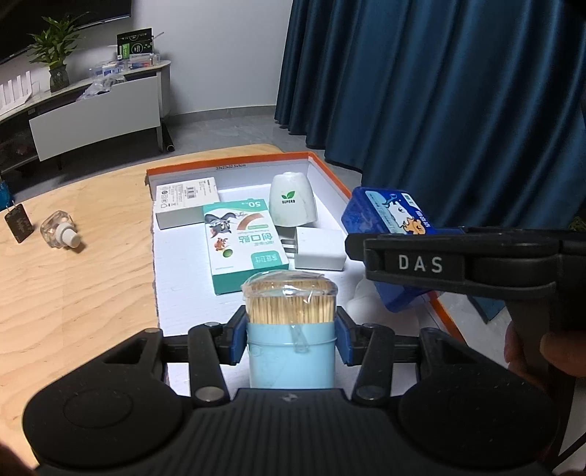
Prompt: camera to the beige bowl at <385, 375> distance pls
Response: I can't find the beige bowl in this picture.

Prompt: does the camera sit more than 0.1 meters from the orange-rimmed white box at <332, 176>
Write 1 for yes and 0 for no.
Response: 1

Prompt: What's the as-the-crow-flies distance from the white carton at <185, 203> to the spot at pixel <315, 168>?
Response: 0.182 meters

